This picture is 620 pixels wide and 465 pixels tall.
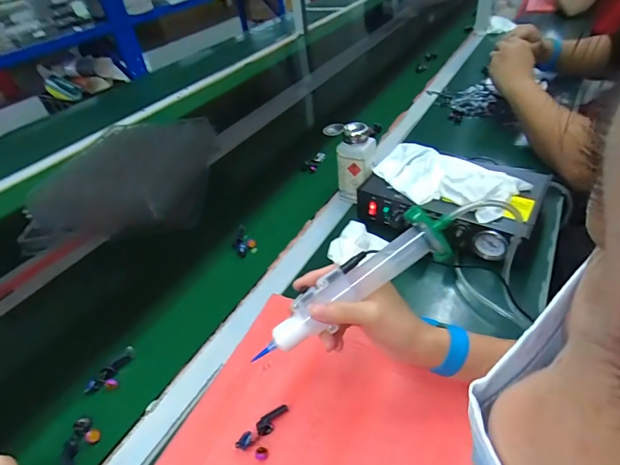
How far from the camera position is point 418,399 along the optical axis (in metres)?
0.377

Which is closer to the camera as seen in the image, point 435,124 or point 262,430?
point 262,430

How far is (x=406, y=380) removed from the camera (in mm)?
394

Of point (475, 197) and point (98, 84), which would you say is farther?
point (98, 84)

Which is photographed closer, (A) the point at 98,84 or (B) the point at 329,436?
(B) the point at 329,436

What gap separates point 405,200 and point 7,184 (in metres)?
0.804

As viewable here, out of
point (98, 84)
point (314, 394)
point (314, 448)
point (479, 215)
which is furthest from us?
point (98, 84)

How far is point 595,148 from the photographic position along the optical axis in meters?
0.884

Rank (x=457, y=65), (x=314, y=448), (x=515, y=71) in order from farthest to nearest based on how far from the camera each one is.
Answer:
(x=457, y=65) > (x=515, y=71) > (x=314, y=448)

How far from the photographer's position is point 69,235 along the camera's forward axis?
24.69 inches

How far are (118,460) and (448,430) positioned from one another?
0.313 meters

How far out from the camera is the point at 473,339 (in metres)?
0.347

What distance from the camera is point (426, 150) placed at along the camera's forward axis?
2.056 ft

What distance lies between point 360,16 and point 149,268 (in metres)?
2.453

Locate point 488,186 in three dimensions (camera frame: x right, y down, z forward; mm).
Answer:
(236, -61, 509)

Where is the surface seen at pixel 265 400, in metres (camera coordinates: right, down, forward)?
(-0.045, 0.171, 0.391)

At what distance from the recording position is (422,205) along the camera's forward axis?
1.763 feet

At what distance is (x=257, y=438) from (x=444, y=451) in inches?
6.64

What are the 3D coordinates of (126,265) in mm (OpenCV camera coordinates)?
(-339, 60, 712)

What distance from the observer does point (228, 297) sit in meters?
0.786

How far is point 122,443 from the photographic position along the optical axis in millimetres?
385

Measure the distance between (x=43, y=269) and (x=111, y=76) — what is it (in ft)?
7.537

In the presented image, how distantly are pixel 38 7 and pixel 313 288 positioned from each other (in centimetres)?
262.2
